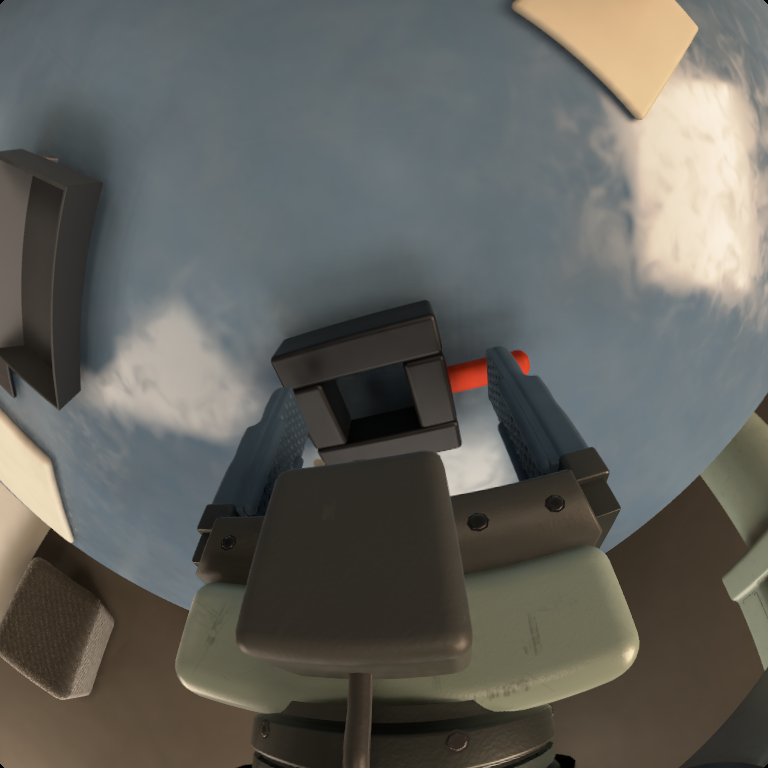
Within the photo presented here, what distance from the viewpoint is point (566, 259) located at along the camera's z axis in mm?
159

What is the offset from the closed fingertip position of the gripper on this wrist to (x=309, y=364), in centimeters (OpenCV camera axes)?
(-4.2, -1.4, 0.9)

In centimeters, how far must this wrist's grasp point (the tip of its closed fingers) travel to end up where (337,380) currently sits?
5.7

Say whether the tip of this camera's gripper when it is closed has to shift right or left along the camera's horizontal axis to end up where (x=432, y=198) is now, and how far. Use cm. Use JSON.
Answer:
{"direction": "right", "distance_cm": 2.1}

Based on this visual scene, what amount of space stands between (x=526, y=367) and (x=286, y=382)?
0.437 ft

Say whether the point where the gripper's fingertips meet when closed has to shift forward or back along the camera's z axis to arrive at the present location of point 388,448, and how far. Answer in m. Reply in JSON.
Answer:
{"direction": "forward", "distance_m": 0.038}

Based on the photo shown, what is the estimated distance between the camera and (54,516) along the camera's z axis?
347mm

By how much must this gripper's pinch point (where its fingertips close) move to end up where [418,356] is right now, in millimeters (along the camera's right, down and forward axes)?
(14, -18, 5)

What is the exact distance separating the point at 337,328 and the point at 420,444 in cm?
8.4

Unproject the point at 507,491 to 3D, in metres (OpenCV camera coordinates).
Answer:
(0.028, 0.024, 0.068)

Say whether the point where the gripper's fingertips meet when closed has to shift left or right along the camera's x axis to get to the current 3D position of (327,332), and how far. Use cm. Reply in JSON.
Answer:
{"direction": "left", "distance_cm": 3.4}

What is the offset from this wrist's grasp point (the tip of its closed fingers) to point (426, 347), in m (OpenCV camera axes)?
(0.018, -0.022, 0.003)

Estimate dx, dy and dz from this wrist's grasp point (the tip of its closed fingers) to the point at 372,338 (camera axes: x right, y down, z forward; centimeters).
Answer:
(-0.9, -2.6, 0.0)

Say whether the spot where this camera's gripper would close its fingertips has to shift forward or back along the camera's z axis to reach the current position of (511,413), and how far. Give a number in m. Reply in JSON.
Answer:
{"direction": "back", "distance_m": 0.049}

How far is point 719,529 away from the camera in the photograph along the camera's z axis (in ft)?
3.283

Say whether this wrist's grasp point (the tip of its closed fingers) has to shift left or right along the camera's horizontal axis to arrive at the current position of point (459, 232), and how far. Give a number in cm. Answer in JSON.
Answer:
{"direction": "right", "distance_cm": 3.6}

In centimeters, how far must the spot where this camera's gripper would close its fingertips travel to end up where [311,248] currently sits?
8.7

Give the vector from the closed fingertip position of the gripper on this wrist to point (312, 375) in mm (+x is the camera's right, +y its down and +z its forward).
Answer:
(-42, -8, 12)

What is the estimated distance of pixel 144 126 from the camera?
0.371 ft

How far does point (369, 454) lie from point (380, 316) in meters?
0.085
